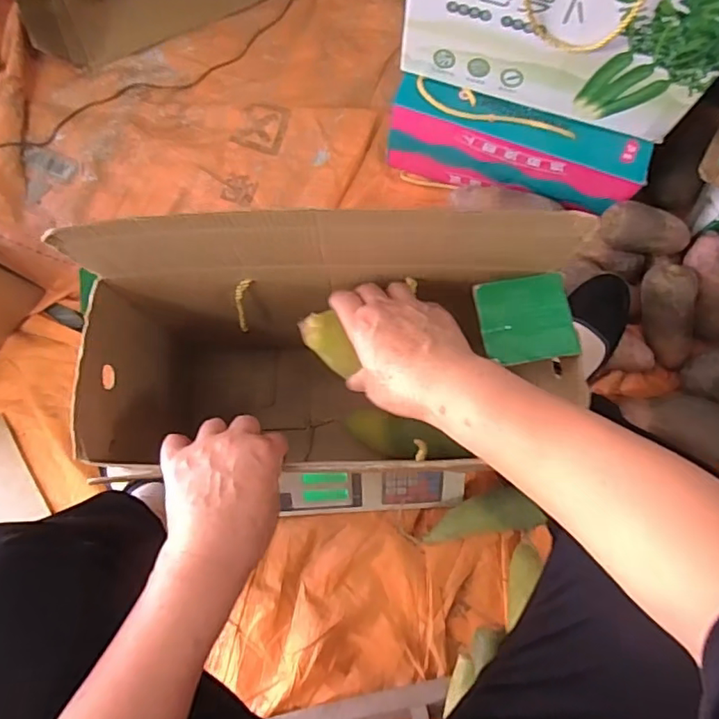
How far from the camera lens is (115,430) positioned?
445 millimetres

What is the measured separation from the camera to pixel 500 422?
0.982ft

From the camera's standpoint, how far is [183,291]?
45.9 cm

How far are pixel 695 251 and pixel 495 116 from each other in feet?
1.051

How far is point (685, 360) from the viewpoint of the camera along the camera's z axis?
2.461 ft

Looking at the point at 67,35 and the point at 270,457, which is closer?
the point at 270,457

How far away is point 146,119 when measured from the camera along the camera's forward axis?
34.22 inches

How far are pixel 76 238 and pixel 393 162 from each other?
57.0 centimetres

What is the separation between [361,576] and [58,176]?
748 millimetres

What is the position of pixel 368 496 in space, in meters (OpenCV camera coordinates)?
(0.011, 0.178, 0.709)

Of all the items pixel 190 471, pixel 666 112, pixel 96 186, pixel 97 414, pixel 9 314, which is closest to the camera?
pixel 190 471

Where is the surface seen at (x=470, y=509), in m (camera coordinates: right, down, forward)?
(0.141, 0.190, 0.692)

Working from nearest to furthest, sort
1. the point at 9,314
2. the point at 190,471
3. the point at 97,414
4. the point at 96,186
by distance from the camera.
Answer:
the point at 190,471
the point at 97,414
the point at 9,314
the point at 96,186

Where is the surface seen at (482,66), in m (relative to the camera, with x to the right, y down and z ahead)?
(0.152, -0.364, 0.677)

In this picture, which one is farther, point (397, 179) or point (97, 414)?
point (397, 179)

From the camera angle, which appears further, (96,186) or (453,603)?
(96,186)

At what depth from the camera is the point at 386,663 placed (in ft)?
2.286

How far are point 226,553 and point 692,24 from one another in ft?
2.134

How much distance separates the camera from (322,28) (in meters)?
0.901

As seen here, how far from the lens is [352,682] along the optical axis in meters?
0.693

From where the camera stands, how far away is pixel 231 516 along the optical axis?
33.9 centimetres

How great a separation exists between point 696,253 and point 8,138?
102.4 cm

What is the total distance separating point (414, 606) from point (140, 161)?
768 mm
